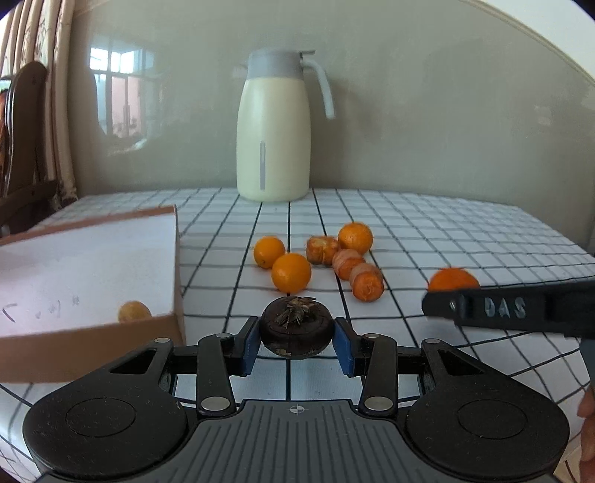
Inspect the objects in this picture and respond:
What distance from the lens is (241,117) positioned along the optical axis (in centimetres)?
41.5

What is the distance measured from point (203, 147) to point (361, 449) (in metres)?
0.61

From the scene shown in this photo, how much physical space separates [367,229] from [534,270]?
0.25 m

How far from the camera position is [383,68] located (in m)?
0.47

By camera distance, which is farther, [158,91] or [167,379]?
[158,91]

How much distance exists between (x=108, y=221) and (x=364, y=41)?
0.57 meters

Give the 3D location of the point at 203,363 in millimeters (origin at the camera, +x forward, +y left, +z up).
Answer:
(79, 29, -33)

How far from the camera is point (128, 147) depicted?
529 mm

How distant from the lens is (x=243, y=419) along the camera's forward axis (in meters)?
0.06

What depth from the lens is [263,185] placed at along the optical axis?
0.44 m

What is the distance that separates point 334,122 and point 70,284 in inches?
21.11

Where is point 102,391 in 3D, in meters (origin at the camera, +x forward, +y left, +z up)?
(0.054, 0.052, -0.036)

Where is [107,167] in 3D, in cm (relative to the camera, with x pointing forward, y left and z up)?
(54.4, 46.8, 22.2)

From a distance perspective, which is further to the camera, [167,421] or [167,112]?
[167,112]

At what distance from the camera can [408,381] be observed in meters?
0.15

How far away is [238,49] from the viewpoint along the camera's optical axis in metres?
0.45

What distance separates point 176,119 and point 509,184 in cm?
84.8

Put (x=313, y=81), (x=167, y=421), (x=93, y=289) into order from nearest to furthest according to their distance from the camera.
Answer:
(x=167, y=421), (x=93, y=289), (x=313, y=81)

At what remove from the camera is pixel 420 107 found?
50.4 centimetres

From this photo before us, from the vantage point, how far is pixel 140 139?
0.52 meters

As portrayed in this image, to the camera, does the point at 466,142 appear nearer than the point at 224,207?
No

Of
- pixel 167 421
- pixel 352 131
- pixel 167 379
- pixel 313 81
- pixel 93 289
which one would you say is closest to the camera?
pixel 167 421
